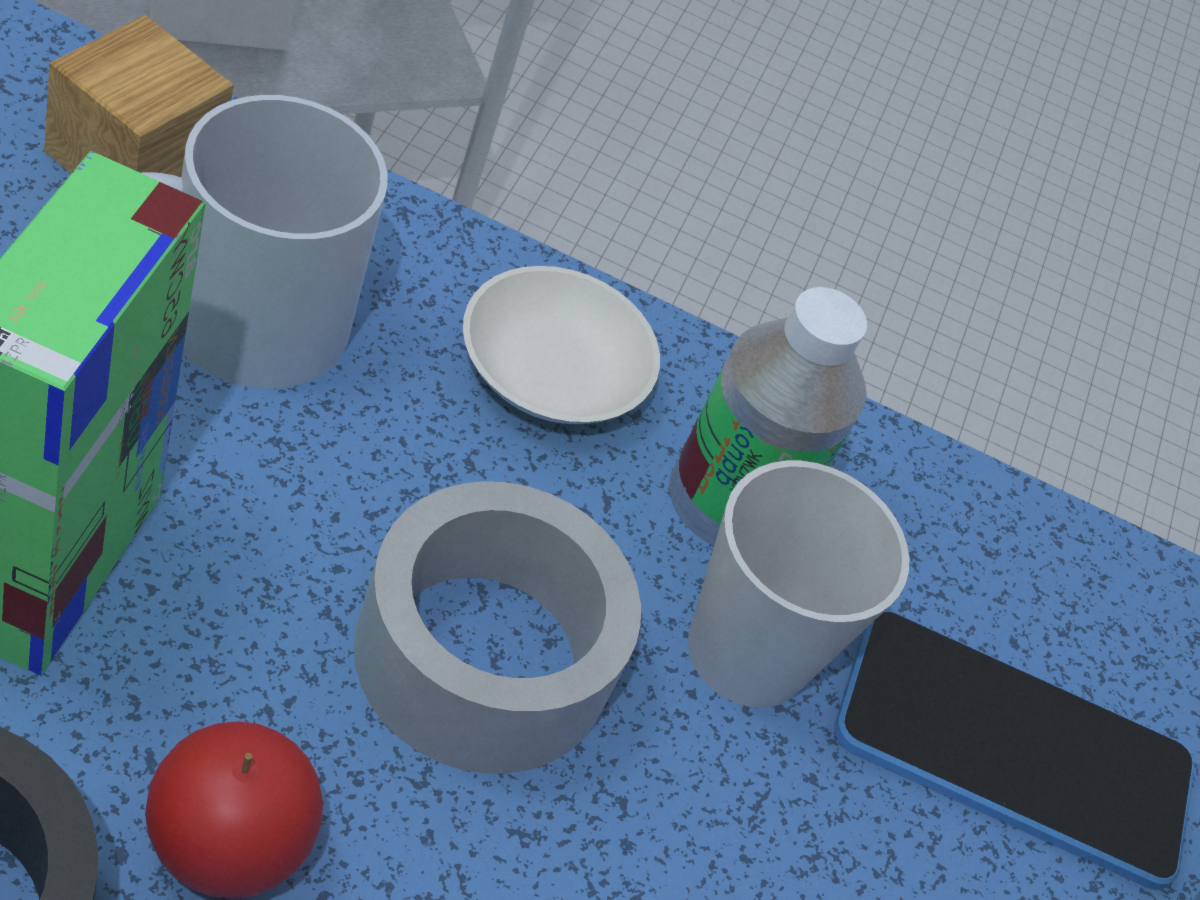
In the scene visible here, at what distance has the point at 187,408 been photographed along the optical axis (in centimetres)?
79.9

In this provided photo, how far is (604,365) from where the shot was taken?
87.1cm

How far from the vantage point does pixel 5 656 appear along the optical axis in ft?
2.310

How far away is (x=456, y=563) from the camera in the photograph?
77.3 centimetres

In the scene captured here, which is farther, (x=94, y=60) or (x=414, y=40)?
(x=414, y=40)

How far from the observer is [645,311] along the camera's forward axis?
0.905 meters

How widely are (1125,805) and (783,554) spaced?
17.6 cm

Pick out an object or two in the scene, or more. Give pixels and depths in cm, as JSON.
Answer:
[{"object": "block", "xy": [129, 99], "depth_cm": 82.1}, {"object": "bowl", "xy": [561, 344], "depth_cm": 87.2}]

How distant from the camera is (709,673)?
30.61 inches

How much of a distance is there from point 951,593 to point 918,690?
0.065 m

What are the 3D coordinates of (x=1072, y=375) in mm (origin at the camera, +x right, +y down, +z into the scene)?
(565, -89, 2286)

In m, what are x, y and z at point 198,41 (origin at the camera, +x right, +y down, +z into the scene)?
(-0.374, -0.380, 1.779)

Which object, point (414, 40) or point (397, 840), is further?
point (414, 40)

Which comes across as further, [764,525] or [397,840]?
[764,525]

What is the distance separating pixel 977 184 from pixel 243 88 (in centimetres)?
107.4

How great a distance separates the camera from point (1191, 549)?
2162mm

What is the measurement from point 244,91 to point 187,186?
103.8 centimetres

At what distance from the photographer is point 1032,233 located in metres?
2.429
